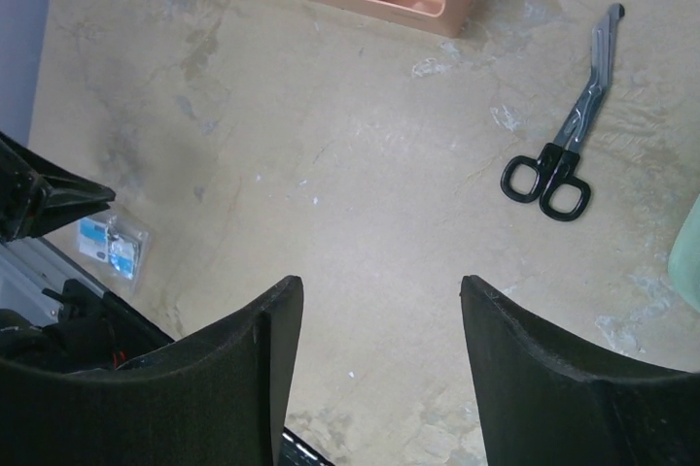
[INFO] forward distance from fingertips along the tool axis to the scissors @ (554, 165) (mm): 148
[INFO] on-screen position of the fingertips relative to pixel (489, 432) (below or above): above
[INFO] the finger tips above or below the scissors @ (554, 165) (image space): below
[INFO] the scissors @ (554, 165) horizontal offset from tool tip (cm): right by 12
